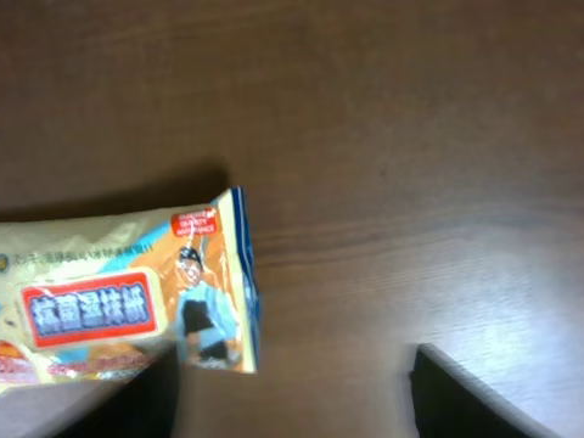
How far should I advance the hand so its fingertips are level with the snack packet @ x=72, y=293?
14.5 centimetres forward.
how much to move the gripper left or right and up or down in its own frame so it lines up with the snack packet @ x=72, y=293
It's 15.0 centimetres left and 8.5 centimetres down in the gripper's frame.
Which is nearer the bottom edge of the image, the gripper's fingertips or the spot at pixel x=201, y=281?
The gripper's fingertips are nearer the bottom of the image than the spot at pixel x=201, y=281.
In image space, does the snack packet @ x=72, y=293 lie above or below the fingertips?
The snack packet @ x=72, y=293 appears above the fingertips in the image.
